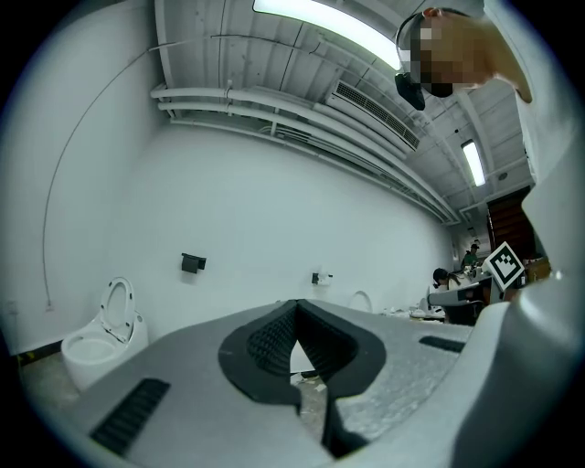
| farther one between the spot at pixel (x=366, y=162) and the spot at pixel (x=329, y=125) | the spot at pixel (x=366, y=162) |
| camera depth of the spot at pixel (x=376, y=211) | 1.85 m |
| further back: the spot at pixel (x=358, y=278) or the spot at pixel (x=178, y=268) | the spot at pixel (x=358, y=278) |
| d(the spot at pixel (x=358, y=278), the spot at pixel (x=384, y=179)) | 1.74 m |
| larger camera distance the spot at pixel (x=187, y=175) or the spot at pixel (x=384, y=179) | the spot at pixel (x=384, y=179) |
